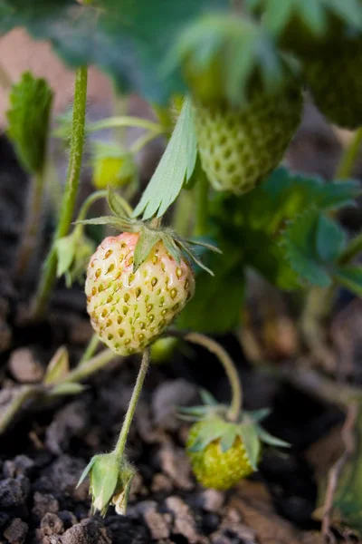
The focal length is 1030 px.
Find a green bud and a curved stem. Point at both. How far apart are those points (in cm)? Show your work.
Green bud: at (73, 255), depth ≈ 26.4 cm
Curved stem: at (69, 191), depth ≈ 25.6 cm
Offset across the image ≈ 1.6 cm
Depth offset = 26.4 - 25.6 = 0.8 cm
Total distance = √(offset across the image² + depth offset²) = √(1.6² + 0.8²) = 1.8 cm
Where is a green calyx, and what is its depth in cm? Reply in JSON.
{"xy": [148, 233], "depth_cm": 22.6}
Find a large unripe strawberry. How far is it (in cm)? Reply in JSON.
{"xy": [135, 293], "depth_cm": 22.4}
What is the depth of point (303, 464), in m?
0.312
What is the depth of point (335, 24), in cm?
18.8
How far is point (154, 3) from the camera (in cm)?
19.0
